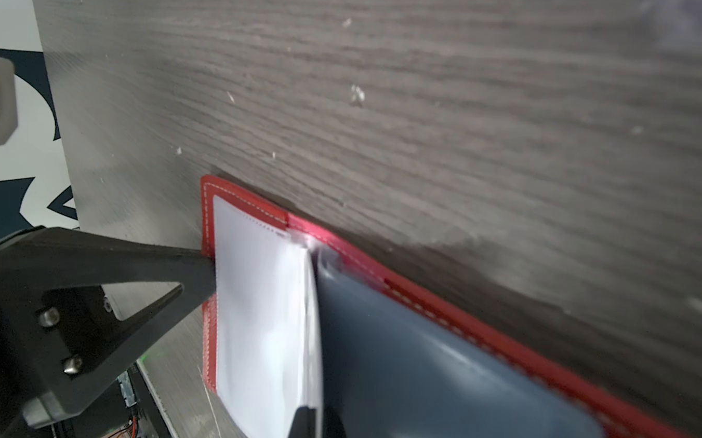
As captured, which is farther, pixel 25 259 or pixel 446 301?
pixel 25 259

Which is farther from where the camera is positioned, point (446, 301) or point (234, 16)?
point (234, 16)

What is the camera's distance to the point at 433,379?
8.1 centimetres

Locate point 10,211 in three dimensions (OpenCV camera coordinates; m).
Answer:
(-0.515, -0.010, 0.485)

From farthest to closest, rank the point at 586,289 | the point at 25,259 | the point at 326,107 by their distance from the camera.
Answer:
the point at 25,259 → the point at 326,107 → the point at 586,289

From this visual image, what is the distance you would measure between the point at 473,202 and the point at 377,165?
0.078ft

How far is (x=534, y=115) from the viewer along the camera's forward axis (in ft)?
0.195

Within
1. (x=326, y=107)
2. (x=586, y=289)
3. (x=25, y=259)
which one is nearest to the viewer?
(x=586, y=289)

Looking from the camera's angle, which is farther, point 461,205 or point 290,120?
point 290,120

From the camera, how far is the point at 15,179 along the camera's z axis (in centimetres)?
47.6

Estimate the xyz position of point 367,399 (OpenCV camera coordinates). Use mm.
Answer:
(4, 47, 97)

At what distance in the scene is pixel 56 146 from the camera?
1.618 feet

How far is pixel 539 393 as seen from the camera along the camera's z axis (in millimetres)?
66

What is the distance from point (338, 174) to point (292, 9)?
0.138 ft

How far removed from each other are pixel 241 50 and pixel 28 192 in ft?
1.946

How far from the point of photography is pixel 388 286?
0.087 m

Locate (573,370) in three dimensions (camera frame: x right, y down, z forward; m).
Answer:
(0.038, 0.025, 0.064)

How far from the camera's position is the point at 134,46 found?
0.577 ft

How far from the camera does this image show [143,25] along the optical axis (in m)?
0.161

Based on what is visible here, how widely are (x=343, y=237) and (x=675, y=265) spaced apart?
0.065 metres

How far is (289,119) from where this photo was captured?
3.99 inches

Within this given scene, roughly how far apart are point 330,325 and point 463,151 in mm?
61

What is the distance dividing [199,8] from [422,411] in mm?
141
